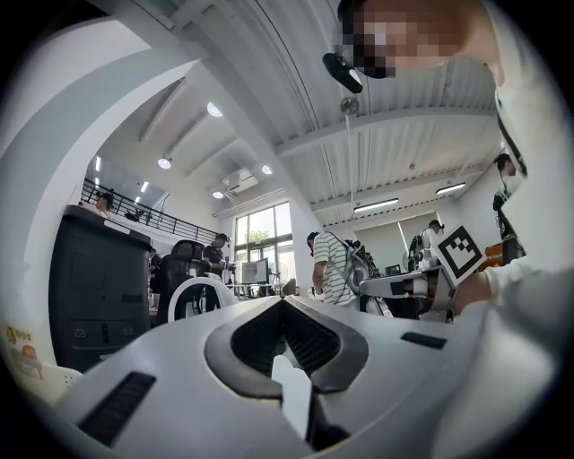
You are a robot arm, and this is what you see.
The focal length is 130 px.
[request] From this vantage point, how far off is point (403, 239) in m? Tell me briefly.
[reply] The camera is 4.11 metres from point (403, 239).
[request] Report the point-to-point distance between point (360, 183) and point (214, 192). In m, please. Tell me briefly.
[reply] 6.51 metres
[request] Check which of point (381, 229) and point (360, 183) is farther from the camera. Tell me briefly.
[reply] It would be point (381, 229).
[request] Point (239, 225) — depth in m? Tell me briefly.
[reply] Depth: 7.53 metres.
